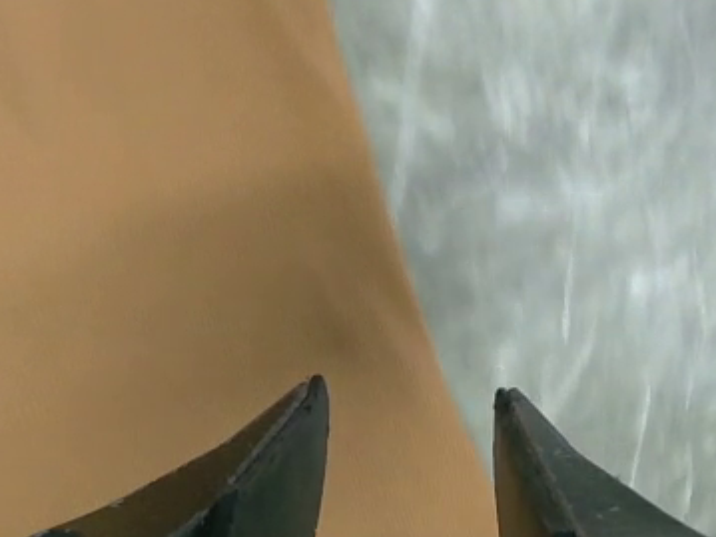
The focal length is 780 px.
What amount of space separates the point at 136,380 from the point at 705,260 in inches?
8.96

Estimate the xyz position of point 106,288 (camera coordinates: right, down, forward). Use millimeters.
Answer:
(-67, 6, 219)

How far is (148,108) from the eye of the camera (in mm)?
219

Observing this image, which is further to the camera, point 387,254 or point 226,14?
point 387,254

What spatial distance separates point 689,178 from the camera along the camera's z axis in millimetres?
305

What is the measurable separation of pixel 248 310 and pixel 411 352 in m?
0.058

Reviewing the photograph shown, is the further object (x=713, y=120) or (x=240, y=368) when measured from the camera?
(x=713, y=120)

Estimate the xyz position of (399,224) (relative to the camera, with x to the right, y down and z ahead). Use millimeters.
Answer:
(14, -14, 253)

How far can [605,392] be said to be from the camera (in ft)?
0.975

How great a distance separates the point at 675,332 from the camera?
31.0 centimetres

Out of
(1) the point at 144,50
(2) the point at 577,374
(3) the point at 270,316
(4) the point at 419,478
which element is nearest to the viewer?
(1) the point at 144,50

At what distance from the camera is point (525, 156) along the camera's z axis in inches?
10.68

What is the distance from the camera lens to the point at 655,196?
299 mm

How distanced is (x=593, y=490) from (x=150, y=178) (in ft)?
0.536

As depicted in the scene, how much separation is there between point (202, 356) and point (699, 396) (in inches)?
8.39

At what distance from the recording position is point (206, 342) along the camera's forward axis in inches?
9.10

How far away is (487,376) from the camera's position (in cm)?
27.3

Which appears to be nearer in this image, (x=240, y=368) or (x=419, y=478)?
(x=240, y=368)

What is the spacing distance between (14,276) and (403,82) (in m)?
0.126

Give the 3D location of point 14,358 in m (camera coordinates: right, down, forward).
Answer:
(-0.089, 0.024, 0.211)

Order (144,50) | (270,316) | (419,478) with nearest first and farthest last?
1. (144,50)
2. (270,316)
3. (419,478)

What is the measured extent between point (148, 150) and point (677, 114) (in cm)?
20.1

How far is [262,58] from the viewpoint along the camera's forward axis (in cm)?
23.1
